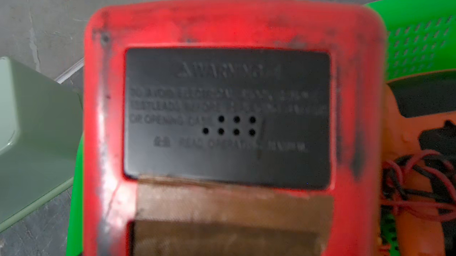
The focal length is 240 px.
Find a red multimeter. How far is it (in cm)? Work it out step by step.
Location: (231, 109)
Opposite edges: (84, 163), (379, 166)
Span in pixels = sqrt((379 - 84)^2 + (166 - 163)^2) = 295 px
Physical span: about 7.4 cm
Distance = focal length * physical span / span in pixels = 240 * 7.4 / 295 = 6.0 cm
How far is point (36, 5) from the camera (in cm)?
34.1
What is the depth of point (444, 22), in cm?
17.5
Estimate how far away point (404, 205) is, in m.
0.169
